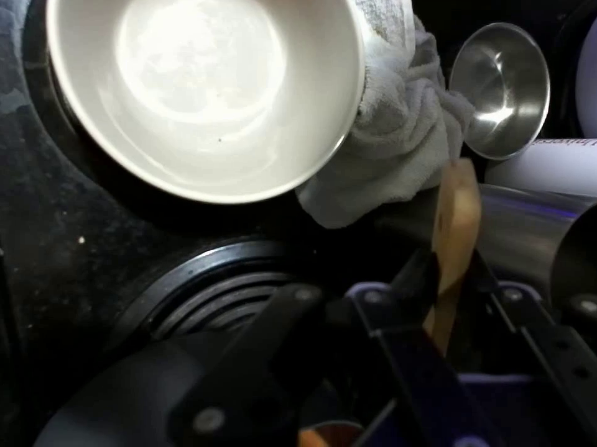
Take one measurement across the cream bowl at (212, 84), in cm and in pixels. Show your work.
Actual size ≈ 14.7 cm
Edge pixels: (67, 101), (359, 101)
Size in the image = 359 − 67 = 292 px
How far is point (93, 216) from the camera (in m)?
0.299
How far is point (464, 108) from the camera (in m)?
0.335
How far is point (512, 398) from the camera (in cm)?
9.0
